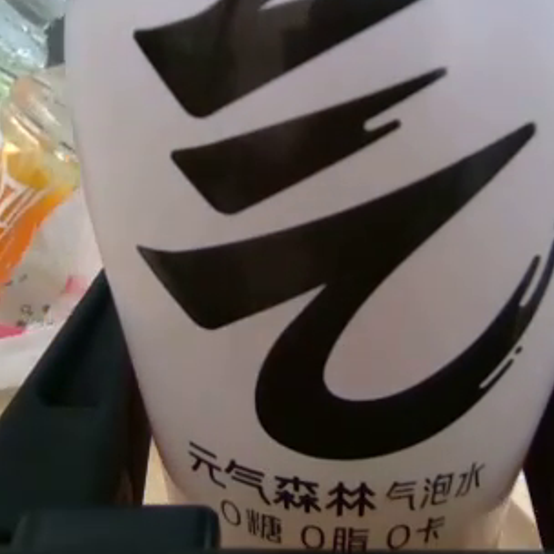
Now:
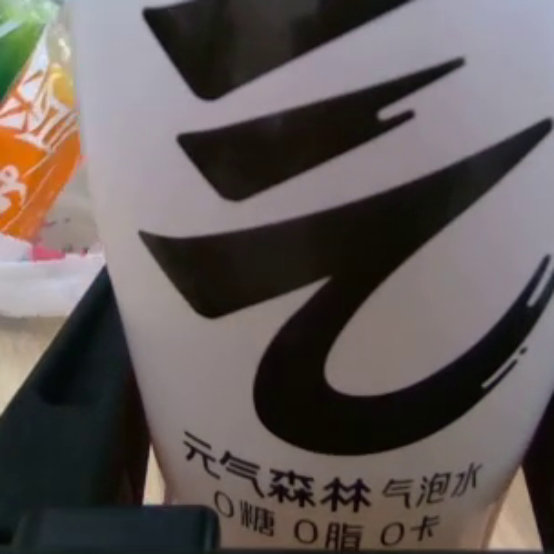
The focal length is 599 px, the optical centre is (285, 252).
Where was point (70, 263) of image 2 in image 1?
[30, 336]
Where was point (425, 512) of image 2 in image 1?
on the gripper
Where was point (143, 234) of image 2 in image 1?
on the gripper
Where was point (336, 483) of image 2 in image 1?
moved
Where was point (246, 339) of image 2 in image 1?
moved
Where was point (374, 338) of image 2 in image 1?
moved
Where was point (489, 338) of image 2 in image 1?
on the gripper
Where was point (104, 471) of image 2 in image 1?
on the gripper
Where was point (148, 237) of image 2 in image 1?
on the gripper
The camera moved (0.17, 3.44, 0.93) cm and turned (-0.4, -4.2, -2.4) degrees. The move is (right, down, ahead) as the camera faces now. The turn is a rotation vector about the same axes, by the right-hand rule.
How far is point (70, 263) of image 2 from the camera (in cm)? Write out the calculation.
In image 1: (30, 336)
Lens distortion: small
Corrected for the turn = (30, 336) rotated by (0.4, 4.2, 2.4) degrees = (77, 320)
Shift in y = 320 - 263 = 57 px
Pixels from centre = 320 - 252 = 68 px
Depth = (focal length · move down - pixels from centre · move ahead) / shift = (599 · 3.44 - 68 · 0.93) / 57 = (2060.56 - 63.24) / 57 = 1997.32 / 57 = 35.0 cm
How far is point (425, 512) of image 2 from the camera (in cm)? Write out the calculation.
In image 1: it moves with the camera, so can't triangulate
Depth by eye ≈ 8.0 cm
